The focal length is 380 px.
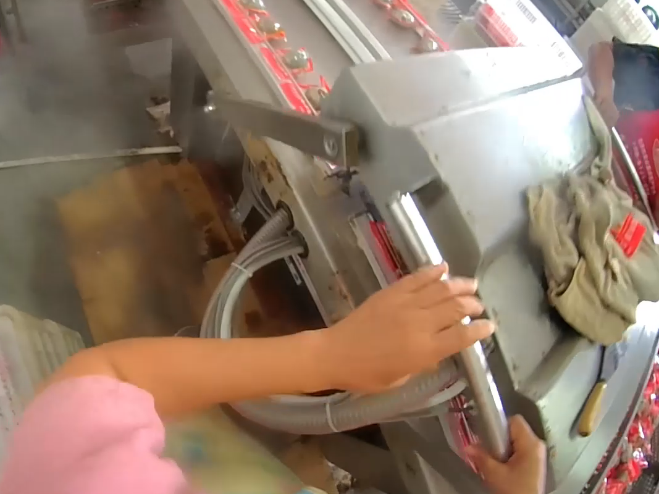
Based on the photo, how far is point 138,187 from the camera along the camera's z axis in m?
1.206

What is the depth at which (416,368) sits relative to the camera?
292mm

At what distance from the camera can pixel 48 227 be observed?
1.063m

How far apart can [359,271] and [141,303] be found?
868 millimetres

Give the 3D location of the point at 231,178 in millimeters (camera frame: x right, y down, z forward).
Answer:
(-310, -221, 1175)

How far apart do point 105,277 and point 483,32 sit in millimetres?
1797

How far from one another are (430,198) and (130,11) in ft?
3.498

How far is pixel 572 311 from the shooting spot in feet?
1.340

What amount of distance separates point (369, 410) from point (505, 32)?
5.325 feet

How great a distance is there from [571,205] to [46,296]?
1.458 metres

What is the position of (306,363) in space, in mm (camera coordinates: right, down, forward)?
(-15, 91, 290)

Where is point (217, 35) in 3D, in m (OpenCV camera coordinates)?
(-0.206, -0.428, 0.658)

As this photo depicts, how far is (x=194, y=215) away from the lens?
4.327ft

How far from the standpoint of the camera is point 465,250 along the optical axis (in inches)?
15.14

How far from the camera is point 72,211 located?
110.0 cm

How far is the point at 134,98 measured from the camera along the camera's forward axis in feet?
4.164

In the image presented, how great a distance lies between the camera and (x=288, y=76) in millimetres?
662
